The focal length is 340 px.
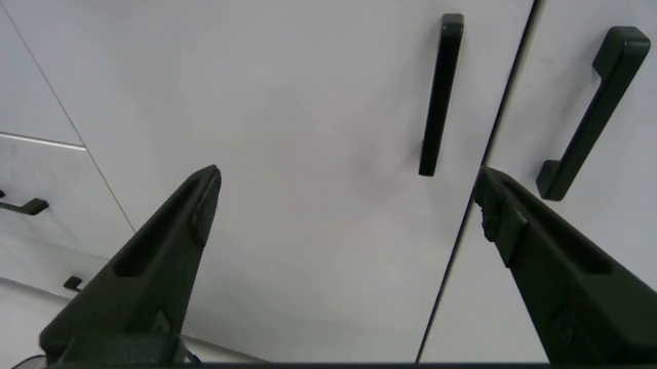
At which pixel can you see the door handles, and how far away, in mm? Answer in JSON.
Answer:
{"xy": [439, 92], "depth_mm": 189}

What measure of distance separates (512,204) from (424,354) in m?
0.342

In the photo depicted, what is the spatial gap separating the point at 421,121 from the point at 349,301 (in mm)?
227

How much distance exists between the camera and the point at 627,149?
0.191 m

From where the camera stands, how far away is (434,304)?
0.331 metres

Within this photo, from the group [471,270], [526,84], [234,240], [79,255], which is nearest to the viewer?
[526,84]

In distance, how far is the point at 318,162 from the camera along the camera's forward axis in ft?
0.883

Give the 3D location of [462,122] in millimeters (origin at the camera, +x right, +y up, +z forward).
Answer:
(87, 40, 212)

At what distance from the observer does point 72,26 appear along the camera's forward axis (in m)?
0.264

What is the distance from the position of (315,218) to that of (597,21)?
23.3cm

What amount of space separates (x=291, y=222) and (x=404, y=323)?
166 mm

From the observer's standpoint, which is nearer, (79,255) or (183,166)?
(183,166)

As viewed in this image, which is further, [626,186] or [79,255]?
[79,255]

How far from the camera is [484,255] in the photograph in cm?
26.8

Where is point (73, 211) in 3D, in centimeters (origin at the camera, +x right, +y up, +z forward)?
(-34.0, -3.7, 44.9)

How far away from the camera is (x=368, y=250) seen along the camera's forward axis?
31.0 cm

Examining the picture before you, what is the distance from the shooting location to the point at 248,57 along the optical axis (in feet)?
0.772

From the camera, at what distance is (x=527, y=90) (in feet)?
0.619
